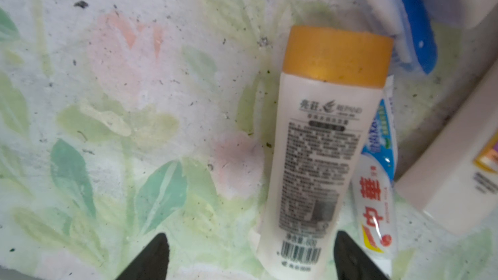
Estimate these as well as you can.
How much space is there between your fingertips and the tube at [374, 202] (centimeters)? Round it.
7 centimeters
